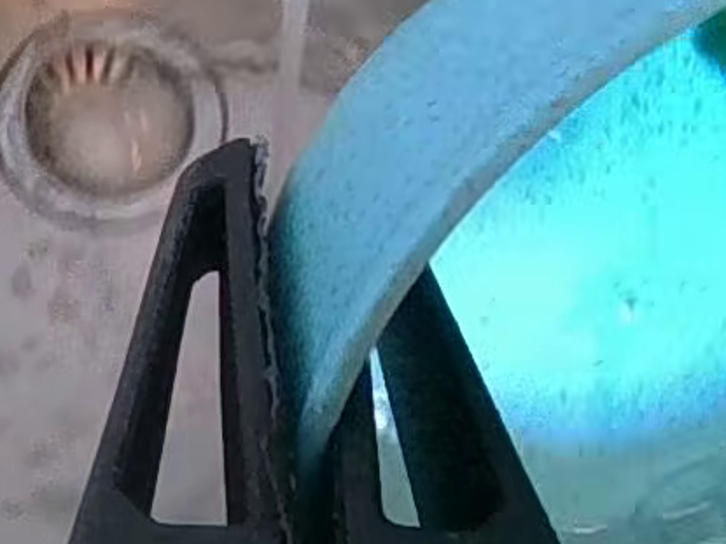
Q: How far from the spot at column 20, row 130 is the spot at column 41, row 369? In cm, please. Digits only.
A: 12.1
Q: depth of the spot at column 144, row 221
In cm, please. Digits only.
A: 53.7
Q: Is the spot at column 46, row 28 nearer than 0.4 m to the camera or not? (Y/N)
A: N
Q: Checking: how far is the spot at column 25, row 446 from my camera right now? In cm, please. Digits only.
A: 48.7
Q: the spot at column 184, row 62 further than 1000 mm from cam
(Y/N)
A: N
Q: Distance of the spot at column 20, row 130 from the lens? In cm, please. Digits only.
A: 53.5
